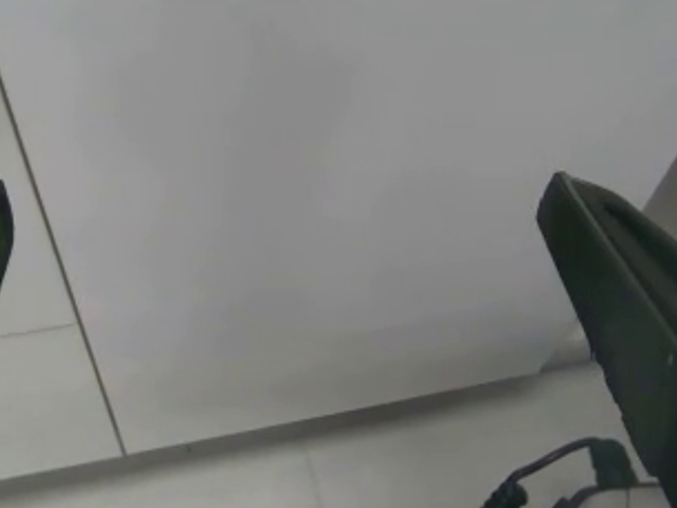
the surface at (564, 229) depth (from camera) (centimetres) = 13.1
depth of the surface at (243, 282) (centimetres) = 46.2
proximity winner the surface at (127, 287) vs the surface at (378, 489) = surface at (127, 287)
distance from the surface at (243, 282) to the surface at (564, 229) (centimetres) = 34.6
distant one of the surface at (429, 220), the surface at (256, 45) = surface at (429, 220)
